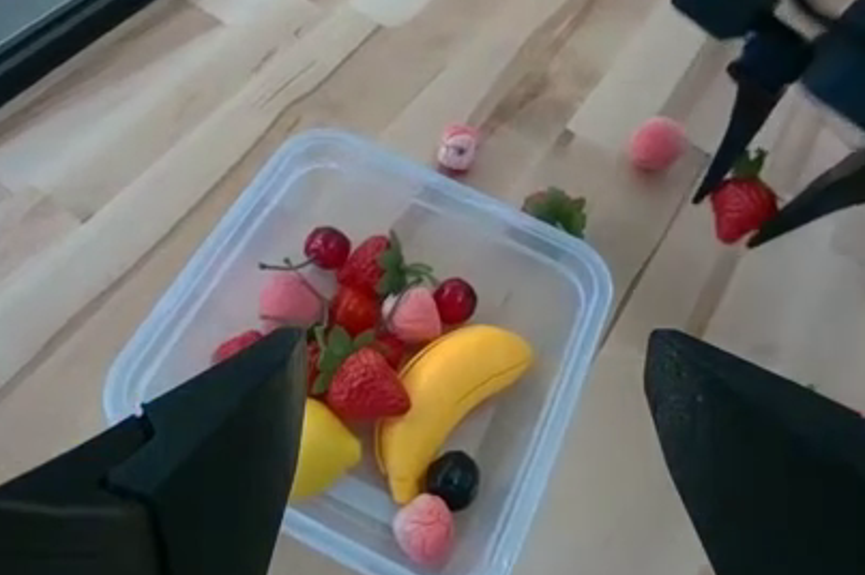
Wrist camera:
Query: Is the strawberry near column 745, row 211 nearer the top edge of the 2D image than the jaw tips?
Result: yes
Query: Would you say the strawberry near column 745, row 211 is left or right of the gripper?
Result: right
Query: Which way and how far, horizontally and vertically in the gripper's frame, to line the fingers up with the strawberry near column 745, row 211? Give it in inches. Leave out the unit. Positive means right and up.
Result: 6.4, -2.2
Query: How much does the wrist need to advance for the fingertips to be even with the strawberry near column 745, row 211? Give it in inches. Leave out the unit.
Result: 9.9
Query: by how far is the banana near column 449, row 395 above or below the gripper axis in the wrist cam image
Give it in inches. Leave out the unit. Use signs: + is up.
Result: -5.6
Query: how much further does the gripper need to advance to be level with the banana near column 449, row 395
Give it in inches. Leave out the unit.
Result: 8.3
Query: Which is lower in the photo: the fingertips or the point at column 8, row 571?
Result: the point at column 8, row 571
